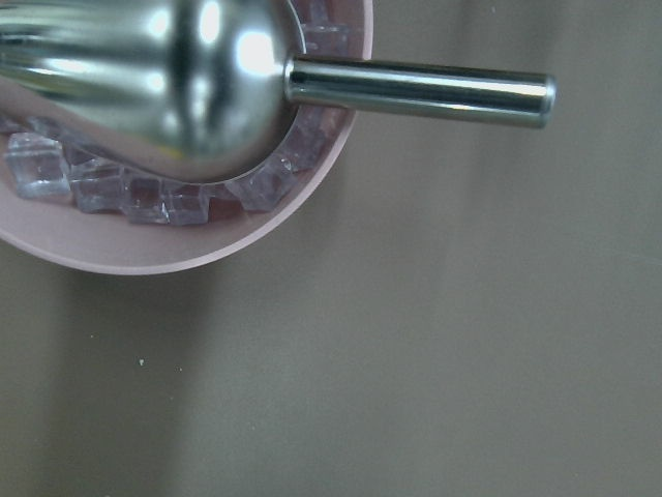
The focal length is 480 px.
Camera distance of the surface at (113, 411)?
A. 0.071 metres B. 0.148 metres C. 0.312 metres
C
Along the viewing direction, how far away is the surface at (632, 30)?
A. 0.284 metres B. 1.278 metres C. 0.469 metres D. 0.774 metres
A
Say the depth of the surface at (601, 108).
A. 0.117 metres B. 0.074 metres C. 0.184 metres D. 0.290 metres
D
